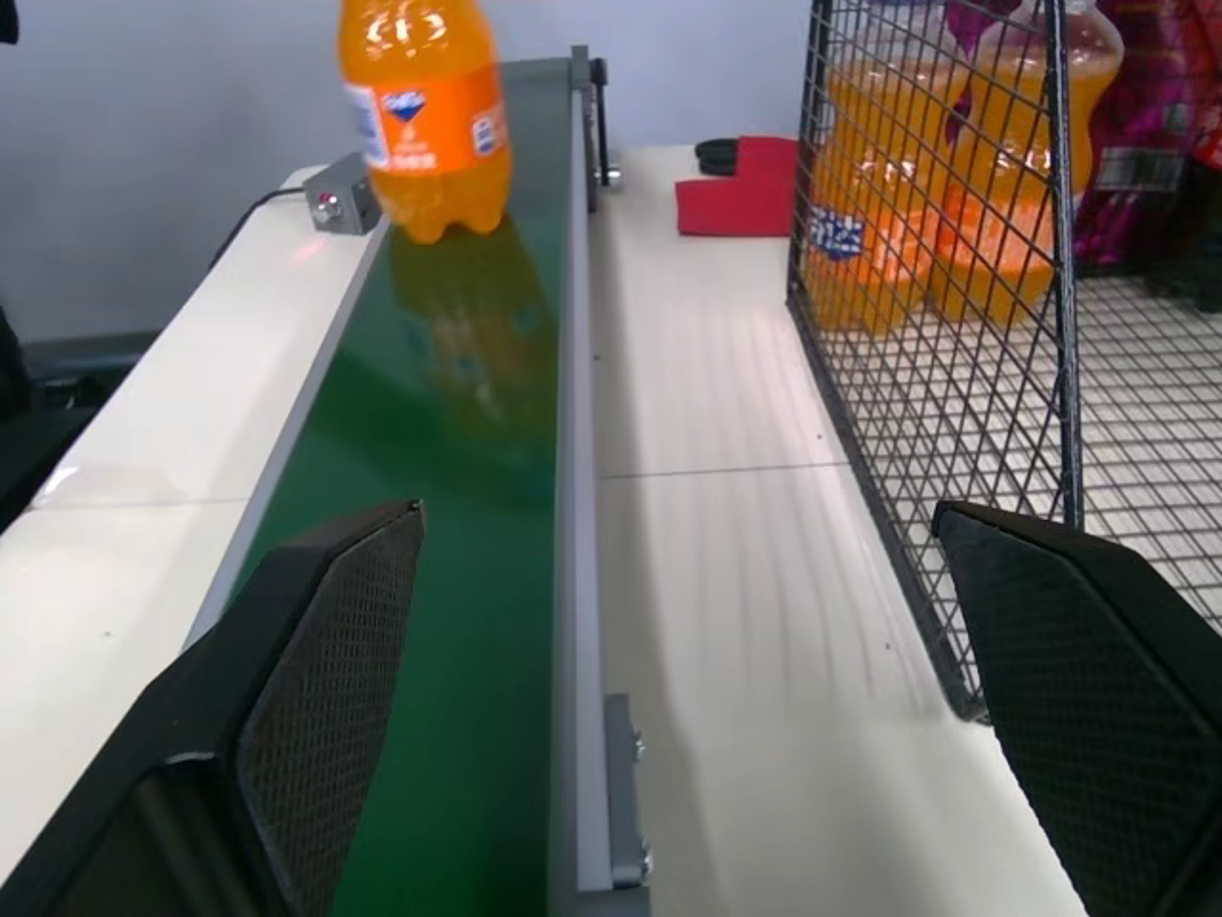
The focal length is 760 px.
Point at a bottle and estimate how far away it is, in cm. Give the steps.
Position in the image: (424, 115)
Edges: (361, 125), (502, 101)
Size in pixels = √((502 − 361)² + (125 − 101)²) = 143 px
True size ≈ 6.3 cm
Distance from the camera = focal length × true size ÷ size in pixels = 760 × 6.3 ÷ 143 = 33.5 cm
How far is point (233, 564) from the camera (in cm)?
21.7
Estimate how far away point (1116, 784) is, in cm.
6.7
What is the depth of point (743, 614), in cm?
26.5
